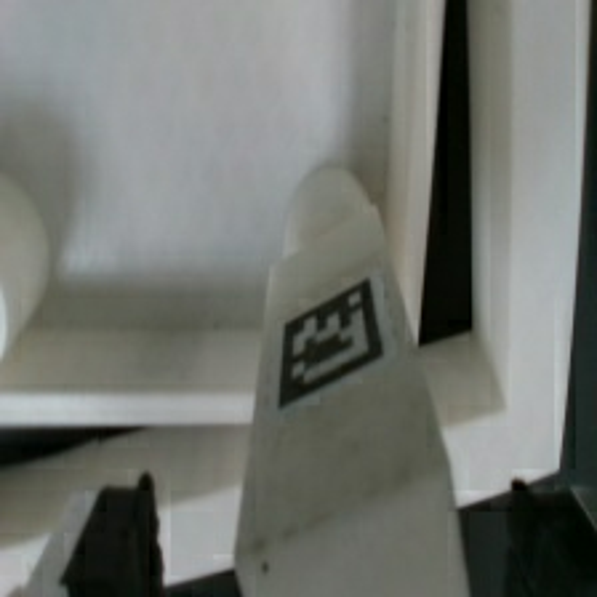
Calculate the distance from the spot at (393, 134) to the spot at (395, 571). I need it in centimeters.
Going straight from the spot at (393, 134) to the spot at (395, 571) covers 9.6 centimetres.
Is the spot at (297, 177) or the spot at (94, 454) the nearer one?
Looking at the spot at (297, 177) and the spot at (94, 454), the camera sits closer to the spot at (297, 177).
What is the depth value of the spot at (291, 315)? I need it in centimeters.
From the lens, the spot at (291, 315) is about 9.9 centimetres away.
